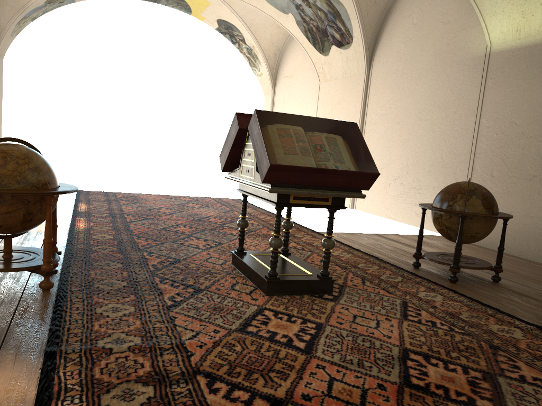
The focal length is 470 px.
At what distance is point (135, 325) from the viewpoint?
3.85 m

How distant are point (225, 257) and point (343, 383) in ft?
11.6

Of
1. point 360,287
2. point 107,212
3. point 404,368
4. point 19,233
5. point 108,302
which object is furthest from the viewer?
point 107,212

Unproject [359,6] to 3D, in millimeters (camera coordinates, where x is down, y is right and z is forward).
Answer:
(-5766, 2467, 13135)

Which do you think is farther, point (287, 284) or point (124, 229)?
point (124, 229)

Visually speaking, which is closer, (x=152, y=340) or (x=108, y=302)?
(x=152, y=340)

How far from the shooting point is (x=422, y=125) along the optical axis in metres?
11.9

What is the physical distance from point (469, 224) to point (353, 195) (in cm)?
237

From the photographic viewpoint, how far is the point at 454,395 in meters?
3.20

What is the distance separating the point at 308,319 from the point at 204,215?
6125 mm

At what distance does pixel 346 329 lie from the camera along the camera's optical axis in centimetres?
425

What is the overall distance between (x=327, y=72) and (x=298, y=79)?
9.33ft

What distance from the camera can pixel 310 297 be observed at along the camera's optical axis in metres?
5.09

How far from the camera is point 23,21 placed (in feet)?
59.2

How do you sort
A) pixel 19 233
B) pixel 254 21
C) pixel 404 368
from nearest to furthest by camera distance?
pixel 404 368, pixel 19 233, pixel 254 21

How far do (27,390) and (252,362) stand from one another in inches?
56.9

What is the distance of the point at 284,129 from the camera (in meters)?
4.88

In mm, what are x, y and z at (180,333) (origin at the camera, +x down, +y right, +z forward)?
(979, -726, 3777)

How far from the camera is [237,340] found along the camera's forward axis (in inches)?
148

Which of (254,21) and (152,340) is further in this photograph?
(254,21)

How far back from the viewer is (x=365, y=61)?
14115 millimetres

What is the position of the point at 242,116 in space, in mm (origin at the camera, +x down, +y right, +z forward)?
(-1139, -336, 5570)

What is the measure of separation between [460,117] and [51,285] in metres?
9.34
